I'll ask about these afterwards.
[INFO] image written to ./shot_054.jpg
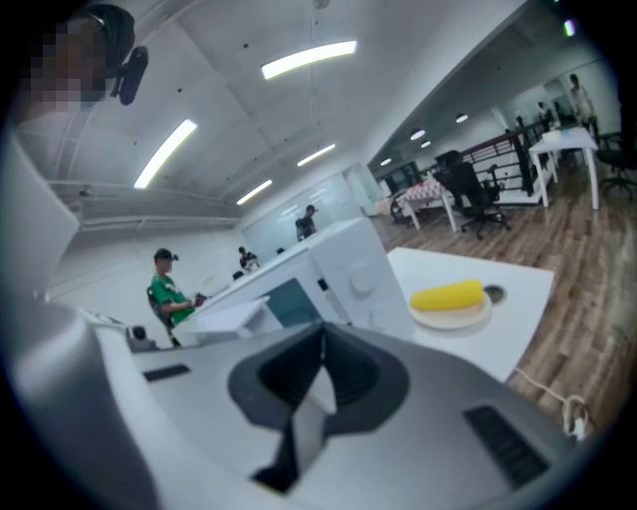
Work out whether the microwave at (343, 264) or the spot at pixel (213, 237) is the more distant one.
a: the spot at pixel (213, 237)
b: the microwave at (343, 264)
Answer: a
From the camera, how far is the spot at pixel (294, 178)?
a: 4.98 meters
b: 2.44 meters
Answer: a
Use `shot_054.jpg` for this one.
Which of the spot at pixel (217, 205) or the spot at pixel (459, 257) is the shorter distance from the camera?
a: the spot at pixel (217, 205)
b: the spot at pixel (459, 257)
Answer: b
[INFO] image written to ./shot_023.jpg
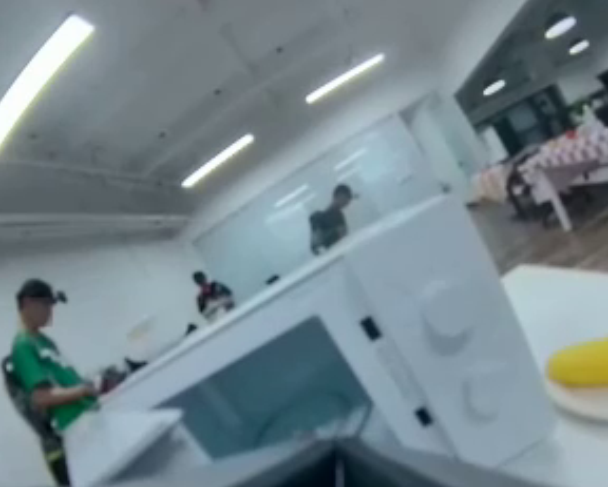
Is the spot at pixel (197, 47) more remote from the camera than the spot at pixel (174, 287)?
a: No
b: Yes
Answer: a
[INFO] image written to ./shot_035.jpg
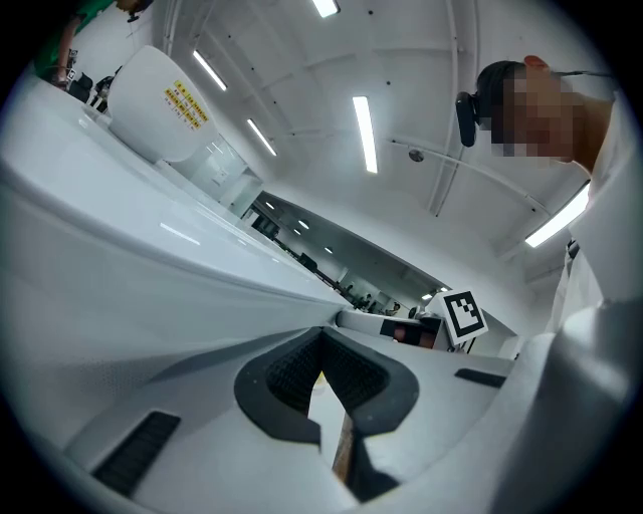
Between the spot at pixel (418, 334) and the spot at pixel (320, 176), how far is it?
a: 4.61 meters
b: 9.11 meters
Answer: a
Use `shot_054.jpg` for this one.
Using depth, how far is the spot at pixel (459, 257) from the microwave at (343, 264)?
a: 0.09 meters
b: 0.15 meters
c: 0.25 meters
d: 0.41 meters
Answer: d
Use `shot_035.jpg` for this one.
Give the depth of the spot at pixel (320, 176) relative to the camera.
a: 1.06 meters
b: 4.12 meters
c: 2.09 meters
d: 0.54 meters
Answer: b
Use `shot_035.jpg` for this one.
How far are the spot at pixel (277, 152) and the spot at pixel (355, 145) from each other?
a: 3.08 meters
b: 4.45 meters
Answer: a
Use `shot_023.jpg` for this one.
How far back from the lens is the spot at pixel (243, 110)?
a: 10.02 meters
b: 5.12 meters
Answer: b
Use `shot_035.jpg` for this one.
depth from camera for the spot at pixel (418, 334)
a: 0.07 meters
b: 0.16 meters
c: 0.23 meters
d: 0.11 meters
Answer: b
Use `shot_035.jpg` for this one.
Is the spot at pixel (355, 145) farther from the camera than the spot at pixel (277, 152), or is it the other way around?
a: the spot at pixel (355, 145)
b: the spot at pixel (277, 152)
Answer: b
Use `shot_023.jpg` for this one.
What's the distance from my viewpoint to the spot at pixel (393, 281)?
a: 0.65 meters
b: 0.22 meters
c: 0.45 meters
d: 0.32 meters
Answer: b
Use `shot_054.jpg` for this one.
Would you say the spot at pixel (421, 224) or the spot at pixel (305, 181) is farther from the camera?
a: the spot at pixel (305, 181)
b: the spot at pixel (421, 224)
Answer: a
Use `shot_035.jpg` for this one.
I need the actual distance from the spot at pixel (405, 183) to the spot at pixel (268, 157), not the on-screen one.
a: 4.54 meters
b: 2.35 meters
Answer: a
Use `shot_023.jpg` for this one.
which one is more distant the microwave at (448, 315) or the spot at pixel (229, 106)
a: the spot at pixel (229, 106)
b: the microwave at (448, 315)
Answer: a
